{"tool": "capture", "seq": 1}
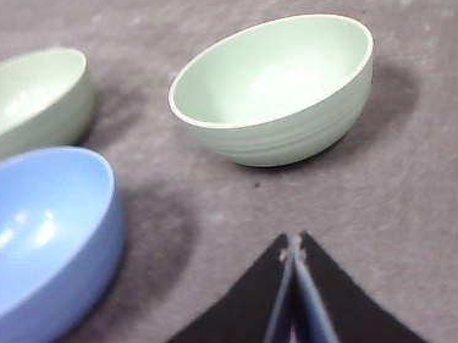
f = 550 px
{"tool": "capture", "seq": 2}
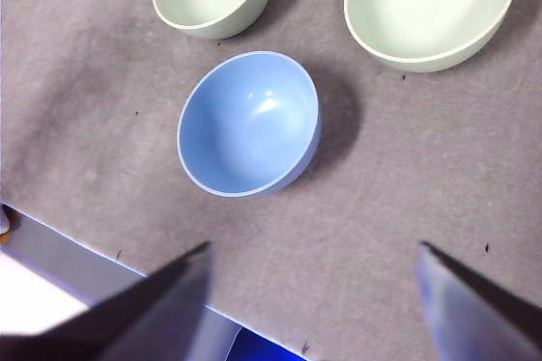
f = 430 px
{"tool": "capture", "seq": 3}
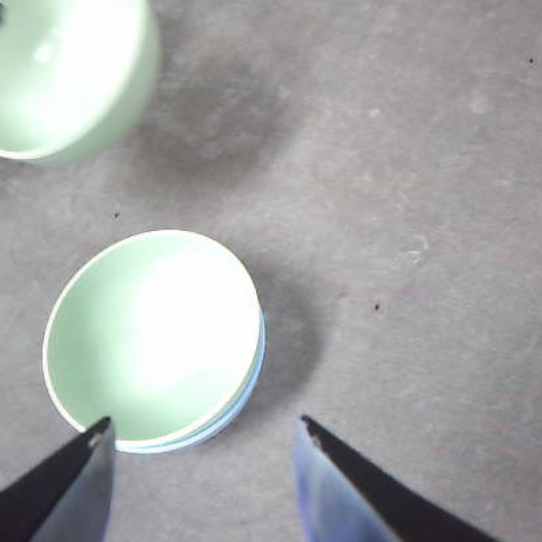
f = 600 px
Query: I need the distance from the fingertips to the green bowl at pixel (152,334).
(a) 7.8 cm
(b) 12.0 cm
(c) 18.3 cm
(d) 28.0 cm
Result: (d) 28.0 cm
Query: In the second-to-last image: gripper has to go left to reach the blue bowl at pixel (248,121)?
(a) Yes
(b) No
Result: (a) Yes
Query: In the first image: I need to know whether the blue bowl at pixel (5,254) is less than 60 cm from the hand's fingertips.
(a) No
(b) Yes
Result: (b) Yes
